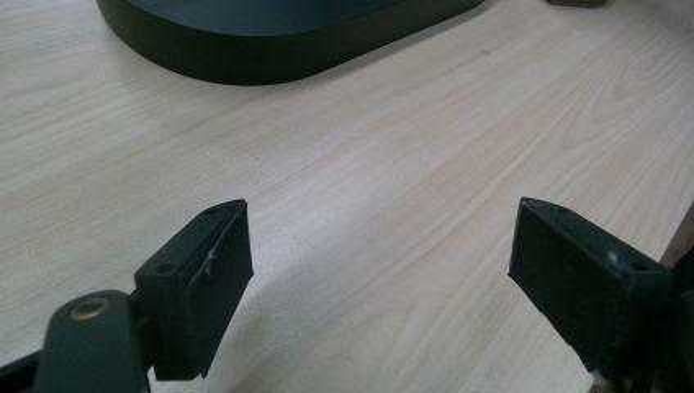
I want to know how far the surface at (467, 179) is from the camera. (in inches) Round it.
It's about 7 in away.
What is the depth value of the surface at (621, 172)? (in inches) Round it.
The surface at (621, 172) sits about 8 in away.
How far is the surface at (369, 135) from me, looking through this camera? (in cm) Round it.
18 cm.
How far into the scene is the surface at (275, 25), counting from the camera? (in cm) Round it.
Depth: 16 cm.
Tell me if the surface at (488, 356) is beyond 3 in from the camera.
Yes
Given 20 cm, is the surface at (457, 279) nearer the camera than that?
Yes
